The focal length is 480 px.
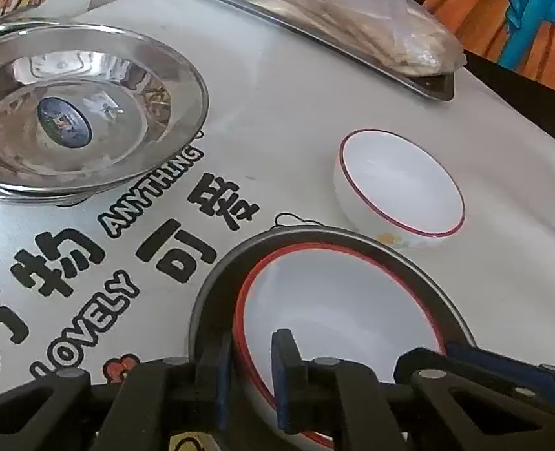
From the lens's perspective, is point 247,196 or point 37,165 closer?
point 37,165

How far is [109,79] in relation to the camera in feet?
0.92

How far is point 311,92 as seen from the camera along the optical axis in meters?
0.38

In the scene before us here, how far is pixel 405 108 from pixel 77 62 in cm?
28.7

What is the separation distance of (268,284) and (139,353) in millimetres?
70

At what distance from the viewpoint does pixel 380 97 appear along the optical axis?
422 mm

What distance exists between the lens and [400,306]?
18.4 cm

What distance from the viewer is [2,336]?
0.17m

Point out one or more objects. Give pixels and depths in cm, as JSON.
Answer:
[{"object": "tray", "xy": [427, 83], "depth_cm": 45.6}, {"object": "grey metal plate", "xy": [219, 290], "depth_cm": 16.1}, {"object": "counter", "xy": [492, 141], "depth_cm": 45.4}]

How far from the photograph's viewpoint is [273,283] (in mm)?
169

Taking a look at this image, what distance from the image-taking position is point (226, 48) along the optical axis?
38.8 cm

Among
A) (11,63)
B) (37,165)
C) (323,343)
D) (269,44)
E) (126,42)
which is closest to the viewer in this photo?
(323,343)

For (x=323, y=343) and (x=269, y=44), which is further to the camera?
(x=269, y=44)

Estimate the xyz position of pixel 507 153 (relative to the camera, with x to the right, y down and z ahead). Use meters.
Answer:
(0.236, -0.073, 0.451)

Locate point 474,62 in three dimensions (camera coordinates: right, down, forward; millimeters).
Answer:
(439, -357, 964)

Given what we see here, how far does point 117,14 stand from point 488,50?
84.9cm

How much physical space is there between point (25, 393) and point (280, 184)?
233 millimetres

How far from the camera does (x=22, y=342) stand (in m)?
0.17
